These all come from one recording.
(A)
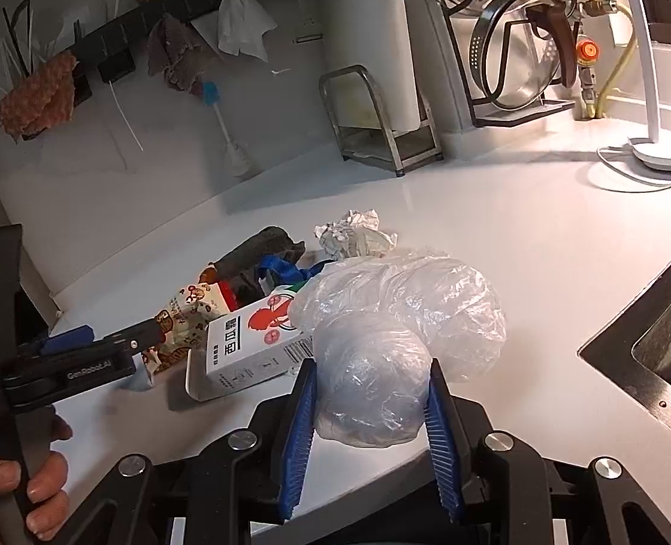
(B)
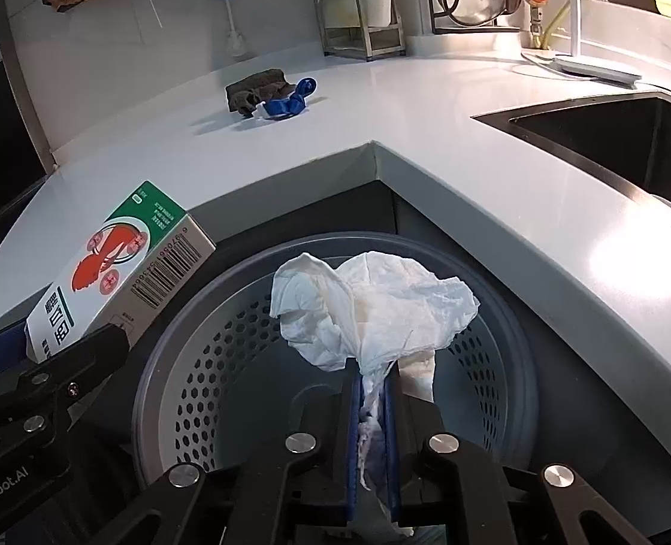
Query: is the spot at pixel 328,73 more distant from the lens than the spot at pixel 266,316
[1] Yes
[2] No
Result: 1
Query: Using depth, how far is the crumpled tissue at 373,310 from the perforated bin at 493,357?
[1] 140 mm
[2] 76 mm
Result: 1
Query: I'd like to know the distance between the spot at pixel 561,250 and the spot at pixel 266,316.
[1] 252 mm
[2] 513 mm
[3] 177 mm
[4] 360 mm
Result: 1
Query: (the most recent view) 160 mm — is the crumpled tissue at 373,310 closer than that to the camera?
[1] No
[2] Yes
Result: 2
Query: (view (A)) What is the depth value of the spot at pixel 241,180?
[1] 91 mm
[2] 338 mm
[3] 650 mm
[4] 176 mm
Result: 3
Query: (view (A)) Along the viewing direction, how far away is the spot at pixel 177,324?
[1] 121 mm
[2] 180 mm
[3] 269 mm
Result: 3
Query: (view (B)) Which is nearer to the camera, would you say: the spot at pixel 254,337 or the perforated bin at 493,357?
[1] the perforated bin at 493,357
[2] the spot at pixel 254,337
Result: 1
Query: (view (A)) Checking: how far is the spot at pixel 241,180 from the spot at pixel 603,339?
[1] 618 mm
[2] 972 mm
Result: 1
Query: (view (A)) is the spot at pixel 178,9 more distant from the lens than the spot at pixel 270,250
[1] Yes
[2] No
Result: 1
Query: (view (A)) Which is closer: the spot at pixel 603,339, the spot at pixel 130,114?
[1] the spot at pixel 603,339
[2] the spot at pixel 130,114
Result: 1
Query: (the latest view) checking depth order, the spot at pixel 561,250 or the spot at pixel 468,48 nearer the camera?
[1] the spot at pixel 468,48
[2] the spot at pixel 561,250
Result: 2
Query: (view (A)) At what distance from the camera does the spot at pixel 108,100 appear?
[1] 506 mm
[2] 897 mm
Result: 1
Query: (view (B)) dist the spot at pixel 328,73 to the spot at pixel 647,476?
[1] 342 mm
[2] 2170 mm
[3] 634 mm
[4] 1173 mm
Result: 3
